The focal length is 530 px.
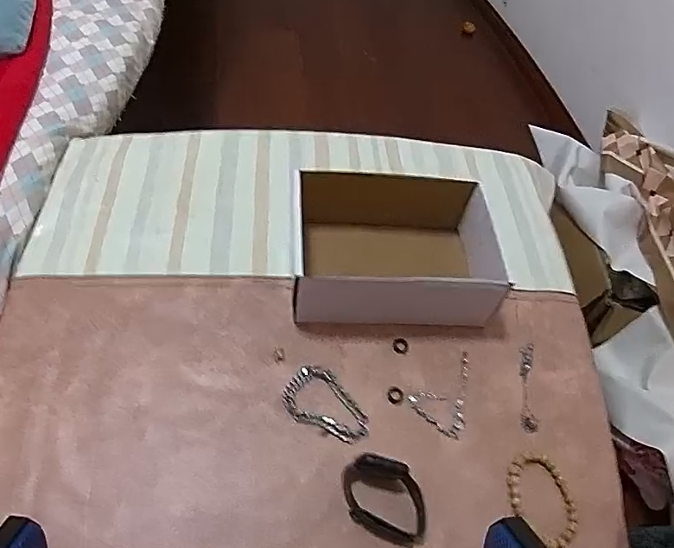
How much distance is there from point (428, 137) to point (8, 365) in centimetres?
117.6

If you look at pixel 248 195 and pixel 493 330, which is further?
pixel 248 195

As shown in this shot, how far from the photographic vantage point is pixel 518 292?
51.5 centimetres

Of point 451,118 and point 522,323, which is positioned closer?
point 522,323

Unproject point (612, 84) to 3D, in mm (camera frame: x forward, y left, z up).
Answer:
(1185, -718, 514)

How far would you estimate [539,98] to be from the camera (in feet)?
5.119

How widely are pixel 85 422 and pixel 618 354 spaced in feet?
2.861

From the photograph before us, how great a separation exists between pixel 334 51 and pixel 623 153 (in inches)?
36.83

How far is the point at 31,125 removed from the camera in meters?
0.540

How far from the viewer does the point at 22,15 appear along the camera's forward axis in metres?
0.631

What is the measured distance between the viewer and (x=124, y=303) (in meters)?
0.452

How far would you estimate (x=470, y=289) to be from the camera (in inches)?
17.01

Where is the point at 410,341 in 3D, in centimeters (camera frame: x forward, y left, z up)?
(46.4, -6.6, -5.9)

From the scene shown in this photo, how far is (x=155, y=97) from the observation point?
134.8cm

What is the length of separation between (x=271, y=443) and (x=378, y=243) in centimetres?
22.7

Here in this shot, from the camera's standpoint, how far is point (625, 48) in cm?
110.1

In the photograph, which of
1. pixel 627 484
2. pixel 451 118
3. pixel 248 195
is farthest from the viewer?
pixel 451 118

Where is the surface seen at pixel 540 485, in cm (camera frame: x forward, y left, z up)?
(40.0, -17.8, -16.9)

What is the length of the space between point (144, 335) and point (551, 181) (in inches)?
22.66

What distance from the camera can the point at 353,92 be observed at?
1.441m

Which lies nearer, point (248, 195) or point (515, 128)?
point (248, 195)

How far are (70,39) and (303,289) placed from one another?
0.584 metres

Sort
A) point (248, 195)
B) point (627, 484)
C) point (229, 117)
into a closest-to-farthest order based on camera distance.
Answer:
point (248, 195) < point (627, 484) < point (229, 117)
